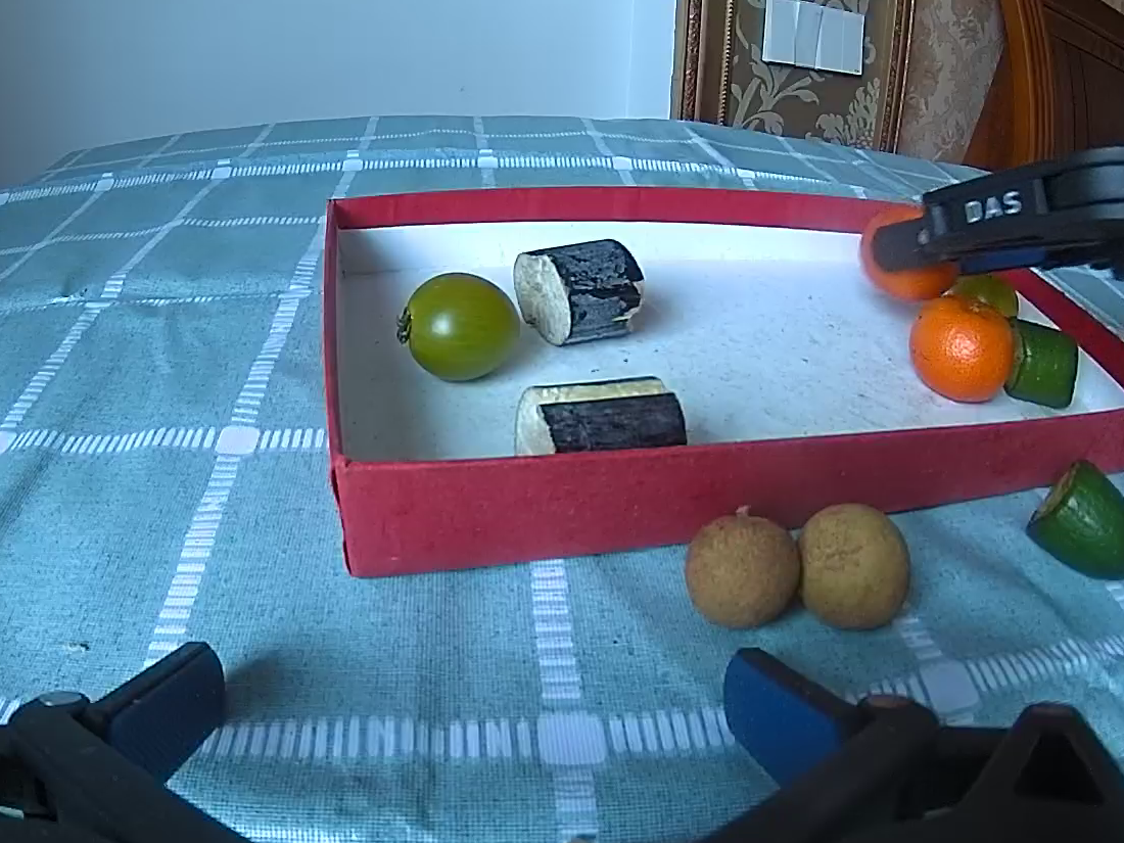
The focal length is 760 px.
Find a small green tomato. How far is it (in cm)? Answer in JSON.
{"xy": [460, 324], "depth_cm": 22.1}
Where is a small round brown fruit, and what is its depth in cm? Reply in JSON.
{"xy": [739, 559], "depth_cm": 15.3}
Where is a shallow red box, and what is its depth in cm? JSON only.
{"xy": [432, 490], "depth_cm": 15.8}
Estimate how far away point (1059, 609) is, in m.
0.161
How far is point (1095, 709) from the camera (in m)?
0.133
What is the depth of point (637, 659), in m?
0.157
